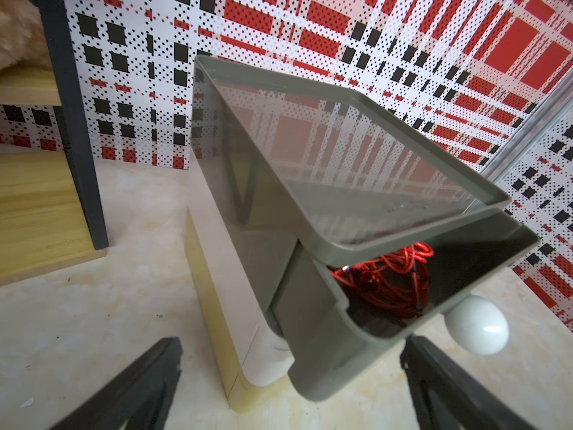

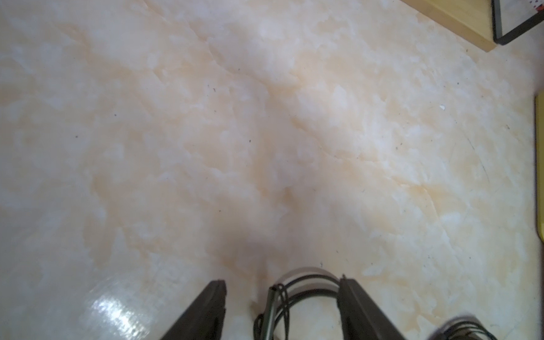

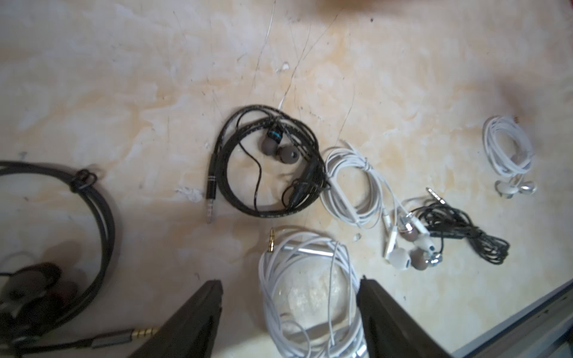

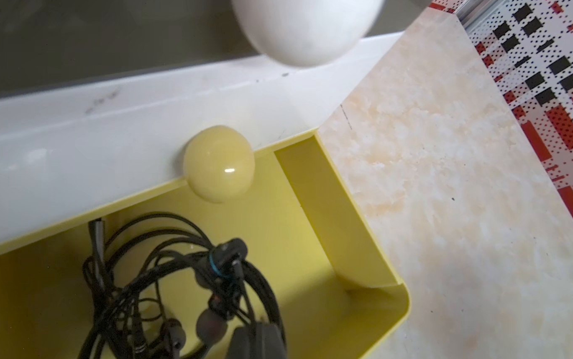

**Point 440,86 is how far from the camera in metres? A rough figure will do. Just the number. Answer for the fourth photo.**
0.44

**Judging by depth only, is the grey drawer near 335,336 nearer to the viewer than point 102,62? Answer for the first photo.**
Yep

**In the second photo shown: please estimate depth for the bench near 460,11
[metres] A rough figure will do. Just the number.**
0.25

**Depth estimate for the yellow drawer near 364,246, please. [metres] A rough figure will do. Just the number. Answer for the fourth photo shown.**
0.20

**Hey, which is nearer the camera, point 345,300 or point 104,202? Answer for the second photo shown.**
point 345,300

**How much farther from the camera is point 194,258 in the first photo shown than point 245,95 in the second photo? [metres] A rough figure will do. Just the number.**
0.11

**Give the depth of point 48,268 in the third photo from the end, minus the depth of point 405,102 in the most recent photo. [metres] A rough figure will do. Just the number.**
-0.27

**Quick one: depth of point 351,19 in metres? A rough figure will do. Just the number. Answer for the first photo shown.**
0.37

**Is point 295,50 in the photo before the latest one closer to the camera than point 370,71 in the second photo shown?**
Yep

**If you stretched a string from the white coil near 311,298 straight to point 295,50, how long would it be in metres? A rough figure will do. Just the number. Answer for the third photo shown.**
0.18

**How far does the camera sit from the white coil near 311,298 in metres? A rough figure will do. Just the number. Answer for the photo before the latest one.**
0.14

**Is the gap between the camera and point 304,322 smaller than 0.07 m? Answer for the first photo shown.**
Nope

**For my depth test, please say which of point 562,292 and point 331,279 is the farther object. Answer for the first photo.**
point 562,292

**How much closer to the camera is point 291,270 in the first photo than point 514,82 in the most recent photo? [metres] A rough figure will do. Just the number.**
0.46

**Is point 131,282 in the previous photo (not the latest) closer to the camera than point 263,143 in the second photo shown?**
Yep

